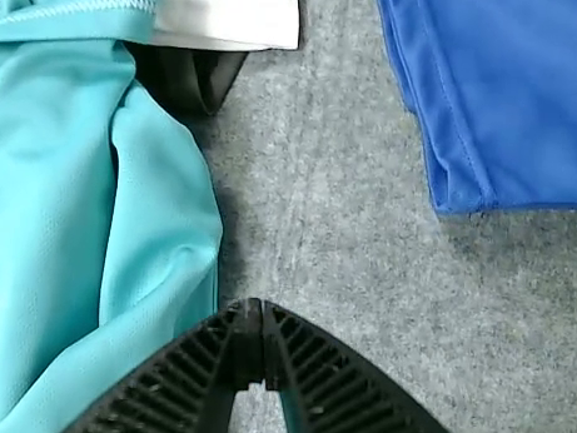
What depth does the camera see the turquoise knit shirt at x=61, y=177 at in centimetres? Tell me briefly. That's 21.2 centimetres.
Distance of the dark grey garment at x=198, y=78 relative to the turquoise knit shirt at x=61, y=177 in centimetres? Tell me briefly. Just about 8.9 centimetres.
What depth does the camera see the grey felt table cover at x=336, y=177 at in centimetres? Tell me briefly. 25.5 centimetres, roughly.
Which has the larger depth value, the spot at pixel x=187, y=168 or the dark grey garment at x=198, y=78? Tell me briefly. The dark grey garment at x=198, y=78 is the more distant one.
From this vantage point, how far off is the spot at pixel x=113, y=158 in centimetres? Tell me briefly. It's roughly 22.2 centimetres from the lens.
